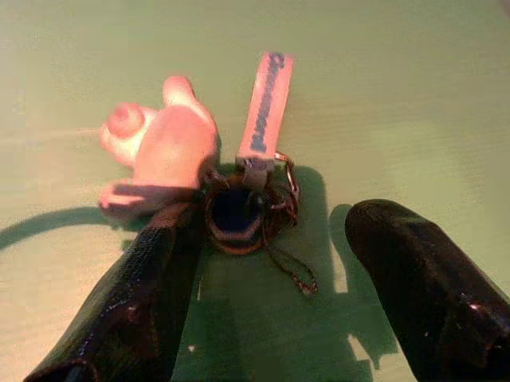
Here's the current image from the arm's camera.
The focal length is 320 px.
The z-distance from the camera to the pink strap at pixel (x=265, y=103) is 12 centimeters.
